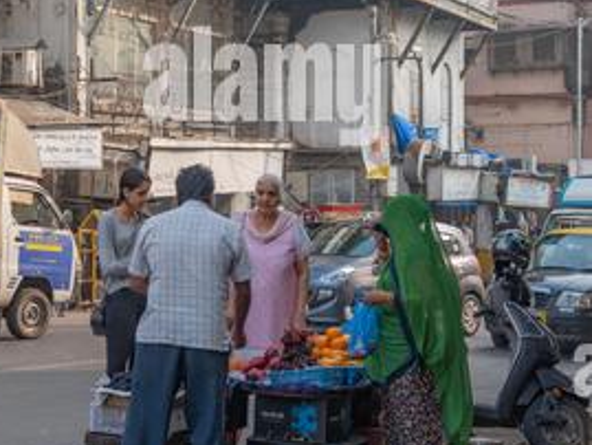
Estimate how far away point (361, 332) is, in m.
6.34
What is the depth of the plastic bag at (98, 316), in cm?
810.2
